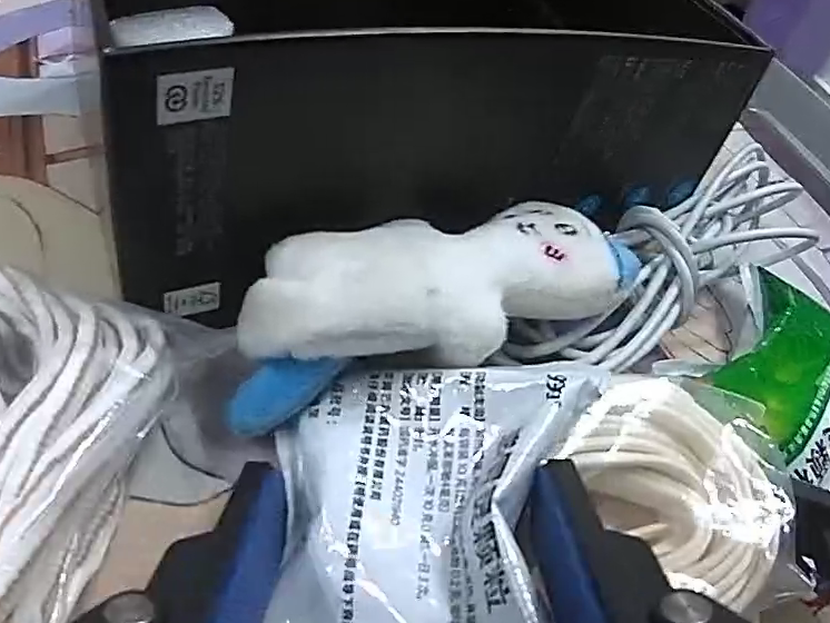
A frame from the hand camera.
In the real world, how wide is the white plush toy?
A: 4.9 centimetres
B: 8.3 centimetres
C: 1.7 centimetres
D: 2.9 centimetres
D

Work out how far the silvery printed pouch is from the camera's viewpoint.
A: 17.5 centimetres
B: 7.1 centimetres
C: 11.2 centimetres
C

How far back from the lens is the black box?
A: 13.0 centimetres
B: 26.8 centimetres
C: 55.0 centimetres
A

